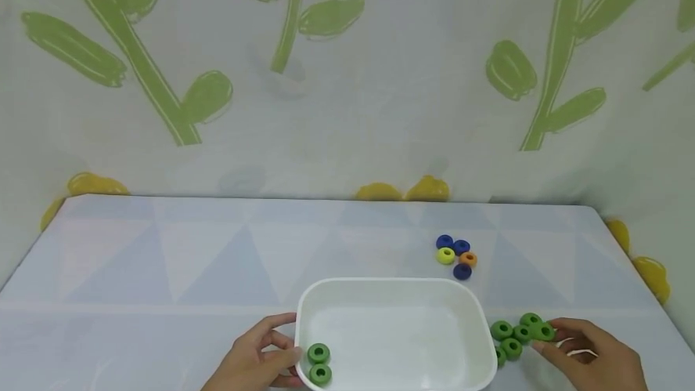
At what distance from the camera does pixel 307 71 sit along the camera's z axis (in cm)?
54.8

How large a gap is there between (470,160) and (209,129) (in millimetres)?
456

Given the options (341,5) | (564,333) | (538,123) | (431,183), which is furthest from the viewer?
(431,183)

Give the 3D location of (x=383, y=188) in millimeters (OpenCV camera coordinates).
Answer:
(69, -13, 709)

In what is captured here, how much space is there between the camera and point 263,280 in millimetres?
553

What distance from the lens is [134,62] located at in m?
0.52

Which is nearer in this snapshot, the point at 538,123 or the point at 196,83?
the point at 196,83

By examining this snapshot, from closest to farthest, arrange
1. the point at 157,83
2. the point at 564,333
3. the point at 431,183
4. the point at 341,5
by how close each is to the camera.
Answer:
the point at 564,333, the point at 341,5, the point at 157,83, the point at 431,183

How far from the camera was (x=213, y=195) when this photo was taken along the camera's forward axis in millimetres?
689

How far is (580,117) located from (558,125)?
3.5cm

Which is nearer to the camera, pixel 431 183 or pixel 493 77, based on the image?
pixel 493 77

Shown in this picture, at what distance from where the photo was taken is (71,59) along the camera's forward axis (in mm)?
522

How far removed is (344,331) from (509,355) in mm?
229

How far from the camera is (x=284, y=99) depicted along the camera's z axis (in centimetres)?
57.7

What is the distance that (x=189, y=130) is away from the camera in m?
0.60

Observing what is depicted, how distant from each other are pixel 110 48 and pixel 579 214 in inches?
32.78

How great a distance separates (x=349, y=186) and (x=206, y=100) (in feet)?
0.94

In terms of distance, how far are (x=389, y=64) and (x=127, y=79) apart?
14.57 inches

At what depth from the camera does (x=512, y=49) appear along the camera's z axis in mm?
536

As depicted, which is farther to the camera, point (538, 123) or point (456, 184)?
point (456, 184)

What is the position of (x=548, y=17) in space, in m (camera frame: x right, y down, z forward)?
(0.269, -0.262, 0.509)

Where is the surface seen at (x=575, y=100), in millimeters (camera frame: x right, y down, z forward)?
(371, -169, 604)

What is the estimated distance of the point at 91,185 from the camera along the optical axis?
26.18 inches
